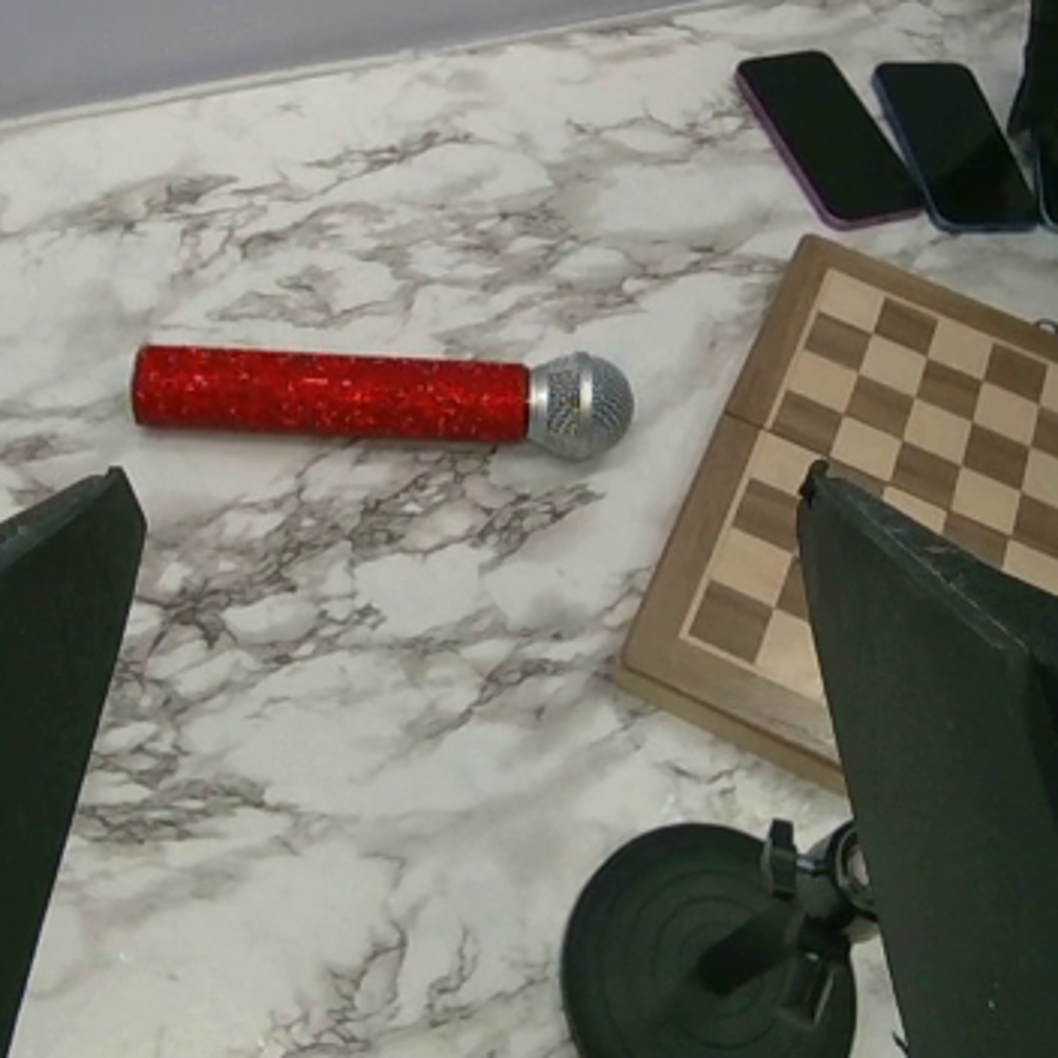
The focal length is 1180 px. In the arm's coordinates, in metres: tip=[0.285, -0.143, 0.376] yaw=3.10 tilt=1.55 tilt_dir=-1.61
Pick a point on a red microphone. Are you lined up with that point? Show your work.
Red microphone: at (572, 404)
Going straight down, the gripper lands at: (377, 1025)
Gap right in the picture: about 0.070 m
Gap up in the picture: about 0.248 m
Picture right, in the arm's axes = (cos(yaw), sin(yaw)) = (cos(3.10), sin(3.10)) = (-0.999, 0.042)
Picture up, in the arm's axes = (-sin(yaw), cos(yaw)) = (-0.042, -0.999)
Move = gap right * picture right + gap up * picture up = 0.070 * (-0.999, 0.042) + 0.248 * (-0.042, -0.999) = (-0.080, -0.245) m
Goal = tip + move = (0.285, -0.143) + (-0.080, -0.245) = (0.205, -0.388) m
Distance to move = sqrt((-0.080)^2 + (-0.245)^2) = 0.258 m
Lined up (within 0.02 m)? 0.258 >= 0.02, so no
